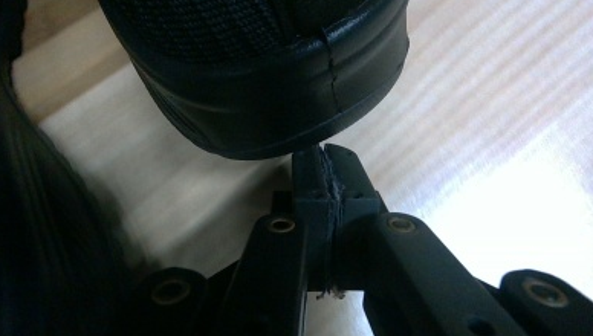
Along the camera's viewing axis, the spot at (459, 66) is 13 centimetres out.
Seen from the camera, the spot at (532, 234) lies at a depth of 12 centimetres.
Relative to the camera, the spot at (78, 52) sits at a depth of 13 centimetres.
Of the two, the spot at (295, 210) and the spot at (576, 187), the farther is the spot at (576, 187).
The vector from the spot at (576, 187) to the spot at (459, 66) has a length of 6 centimetres.
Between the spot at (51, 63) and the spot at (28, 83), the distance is 1 centimetre.
